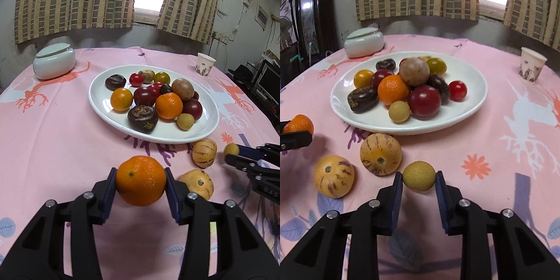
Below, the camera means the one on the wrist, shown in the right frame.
The camera sees the small round tan fruit near (419, 179) at a depth of 4.5 inches.
Looking at the plate near (476, 91) and point (313, 83), the one further back is point (313, 83).
As for point (491, 156) and point (368, 213), the farther away is point (491, 156).
The distance between the lens and point (499, 199) is 4.9 inches.
By my estimate, point (470, 124) is 7.5 inches from the camera.
Of point (460, 260) and point (424, 44), the more remote from the camera is point (424, 44).
The small round tan fruit near (419, 179) and the plate near (476, 91) sit about 6.6 inches from each other.
Point (368, 213) and point (491, 156) are 5.7 inches apart.
